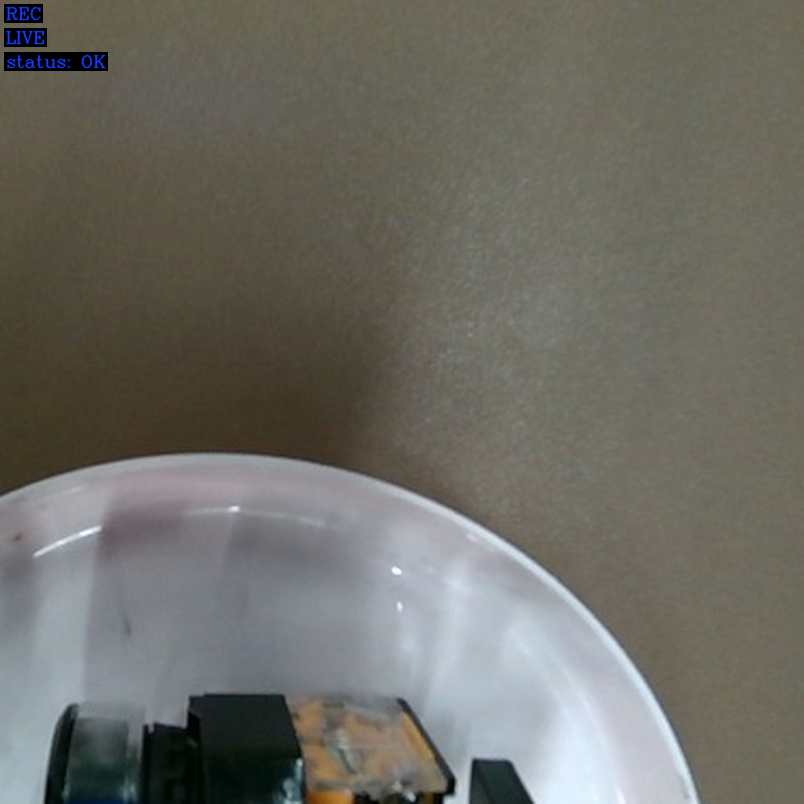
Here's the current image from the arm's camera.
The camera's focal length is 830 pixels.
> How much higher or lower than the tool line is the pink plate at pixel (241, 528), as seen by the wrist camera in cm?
Up: 5.0 cm.
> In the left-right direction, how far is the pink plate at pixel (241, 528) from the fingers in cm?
Right: 0.2 cm.
